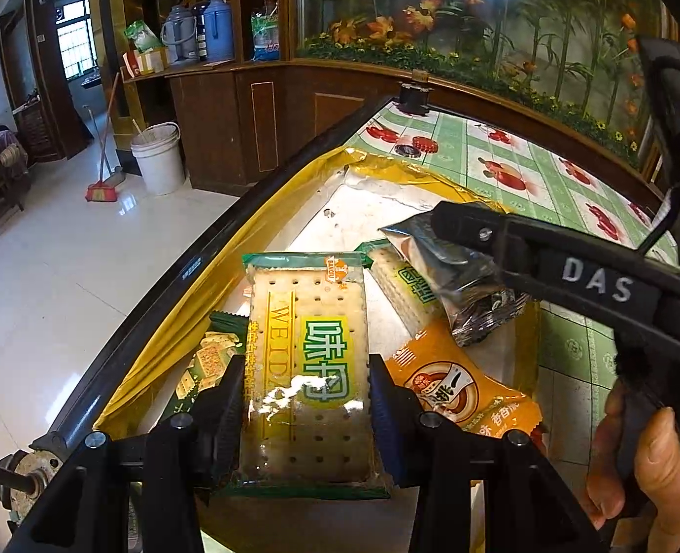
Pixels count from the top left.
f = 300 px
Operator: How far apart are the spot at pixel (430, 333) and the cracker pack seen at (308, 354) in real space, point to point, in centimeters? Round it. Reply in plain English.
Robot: My estimate is 8 centimetres.
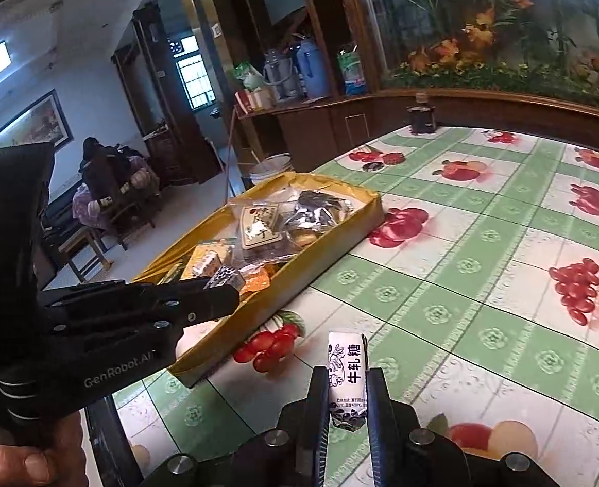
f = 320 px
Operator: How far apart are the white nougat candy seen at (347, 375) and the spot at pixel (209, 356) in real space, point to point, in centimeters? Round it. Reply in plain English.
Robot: My estimate is 19 centimetres.
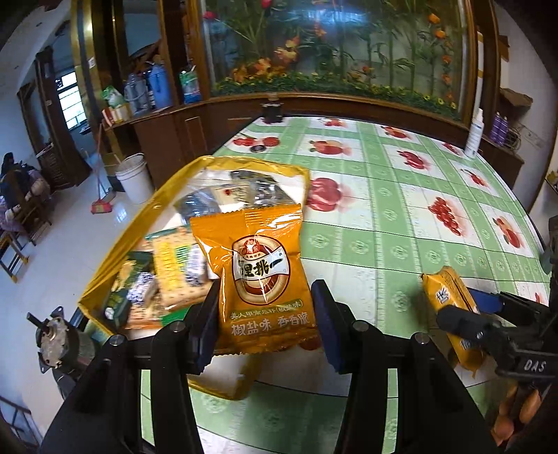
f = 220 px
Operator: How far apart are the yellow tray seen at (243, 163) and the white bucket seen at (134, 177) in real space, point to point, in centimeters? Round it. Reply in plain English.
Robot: My estimate is 168 centimetres.
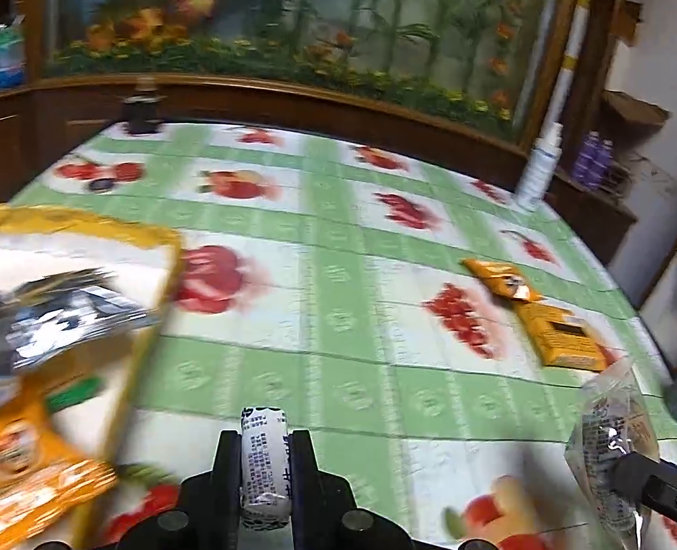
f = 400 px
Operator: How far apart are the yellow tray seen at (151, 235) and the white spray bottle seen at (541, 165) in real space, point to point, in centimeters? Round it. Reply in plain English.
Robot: My estimate is 64 centimetres.
